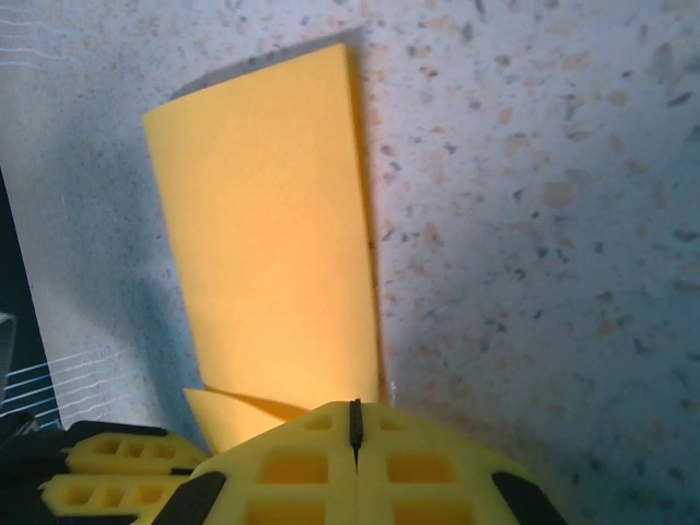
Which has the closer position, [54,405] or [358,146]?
[358,146]

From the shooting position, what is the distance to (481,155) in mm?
71

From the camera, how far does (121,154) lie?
0.199 m

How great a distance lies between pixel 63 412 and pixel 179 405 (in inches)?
19.50

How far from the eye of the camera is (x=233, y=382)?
152 millimetres

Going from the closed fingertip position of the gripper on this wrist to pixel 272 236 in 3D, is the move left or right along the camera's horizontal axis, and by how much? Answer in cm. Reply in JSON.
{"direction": "left", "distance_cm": 2.2}

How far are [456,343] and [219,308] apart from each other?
9.2 cm

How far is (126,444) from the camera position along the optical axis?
0.180 metres

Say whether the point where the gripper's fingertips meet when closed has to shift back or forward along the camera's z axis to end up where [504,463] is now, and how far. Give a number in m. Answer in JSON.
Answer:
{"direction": "back", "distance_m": 0.029}

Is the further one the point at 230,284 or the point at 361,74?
the point at 230,284

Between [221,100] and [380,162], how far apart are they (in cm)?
5.7

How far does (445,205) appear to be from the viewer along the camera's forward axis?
3.05 inches

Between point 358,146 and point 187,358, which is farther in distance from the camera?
point 187,358

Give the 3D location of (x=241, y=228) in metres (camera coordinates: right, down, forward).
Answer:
(-0.032, -0.011, 0.123)

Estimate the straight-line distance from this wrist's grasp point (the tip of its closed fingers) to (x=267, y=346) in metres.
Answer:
0.045

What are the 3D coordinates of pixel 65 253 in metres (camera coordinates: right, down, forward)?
(-0.236, -0.011, 0.349)

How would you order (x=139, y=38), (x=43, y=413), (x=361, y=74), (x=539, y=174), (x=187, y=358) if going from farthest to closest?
(x=43, y=413) > (x=187, y=358) > (x=139, y=38) > (x=361, y=74) > (x=539, y=174)

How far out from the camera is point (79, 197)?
0.275 meters

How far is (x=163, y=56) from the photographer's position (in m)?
0.148

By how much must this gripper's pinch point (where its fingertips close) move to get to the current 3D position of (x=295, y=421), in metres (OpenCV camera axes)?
(-0.012, -0.006, -0.013)

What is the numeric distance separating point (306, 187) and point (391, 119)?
0.027m

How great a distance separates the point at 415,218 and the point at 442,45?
0.030 m

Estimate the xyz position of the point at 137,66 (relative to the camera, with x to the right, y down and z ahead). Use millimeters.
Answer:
(-84, -79, 167)

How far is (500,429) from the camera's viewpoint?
0.257ft

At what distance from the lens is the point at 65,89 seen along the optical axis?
251 mm

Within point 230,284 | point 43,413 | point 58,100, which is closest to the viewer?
point 230,284
